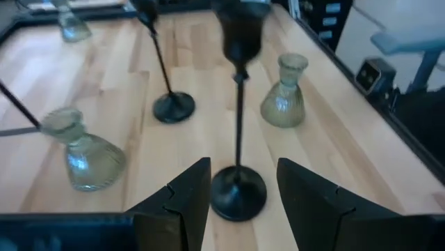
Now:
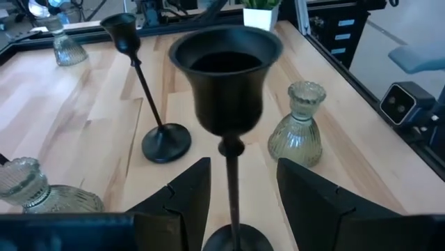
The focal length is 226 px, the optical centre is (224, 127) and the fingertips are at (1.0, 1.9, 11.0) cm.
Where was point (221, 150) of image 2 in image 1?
[235, 79]
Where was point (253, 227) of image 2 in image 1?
[250, 169]
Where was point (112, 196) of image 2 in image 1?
[132, 149]
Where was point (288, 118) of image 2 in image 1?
[277, 86]
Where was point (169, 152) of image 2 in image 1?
[176, 114]
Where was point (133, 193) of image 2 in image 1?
[148, 147]
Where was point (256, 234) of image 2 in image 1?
[253, 172]
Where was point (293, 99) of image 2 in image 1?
[282, 67]
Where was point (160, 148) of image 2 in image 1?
[169, 110]
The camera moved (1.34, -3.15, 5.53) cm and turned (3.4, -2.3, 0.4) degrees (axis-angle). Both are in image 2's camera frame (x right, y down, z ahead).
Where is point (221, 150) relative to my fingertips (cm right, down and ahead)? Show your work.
Match in image 1: (235, 79)
Lens distortion: small
With the camera's turn undone = (235, 79) rotated by (-3.4, 2.3, -0.4) degrees = (244, 93)
Parallax in y = 93 - 150 = -57 px
Pixels from centre = 93 - 127 = -34 px
Depth = (focal length * move down - pixels from centre * move ahead) / parallax = (226 * (-3.15) - (-34) * 5.53) / (-57) = (-711.9 - (-188.02)) / (-57) = -523.88 / (-57) = 9.2 cm
Right of the camera = (x - centre x) * depth / focal length = (221 - 224) * 9.2 / 226 = -0.1 cm
Down from the camera = (y - centre y) * depth / focal length = (150 - 127) * 9.2 / 226 = 0.9 cm
From the fingertips = (right, down, depth) - fingertips = (-0.1, 0.9, 9.2) - (1.0, 1.9, 11.0) = (-1.1, -1.0, -1.8) cm
Would closing now pinch that exact spot? maybe
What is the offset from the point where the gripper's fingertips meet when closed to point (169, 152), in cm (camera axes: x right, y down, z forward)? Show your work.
Match in image 1: (176, 114)
Lens distortion: small
With the camera's turn undone = (176, 114) rotated by (-3.4, 2.3, -0.4) degrees = (185, 128)
Parallax in y = 128 - 152 = -24 px
Pixels from centre = 128 - 127 = 1 px
Depth = (focal length * move down - pixels from centre * move ahead) / parallax = (226 * (-3.15) - 1 * 5.53) / (-24) = (-711.9 - 5.53) / (-24) = -717.43 / (-24) = 29.9 cm
Right of the camera = (x - centre x) * depth / focal length = (169 - 224) * 29.9 / 226 = -7.3 cm
Down from the camera = (y - centre y) * depth / focal length = (152 - 127) * 29.9 / 226 = 3.3 cm
From the fingertips = (right, down, depth) - fingertips = (-7.3, 3.3, 29.9) - (1.0, 1.9, 11.0) = (-8.3, 1.4, 18.9) cm
Would closing now pinch that exact spot? no
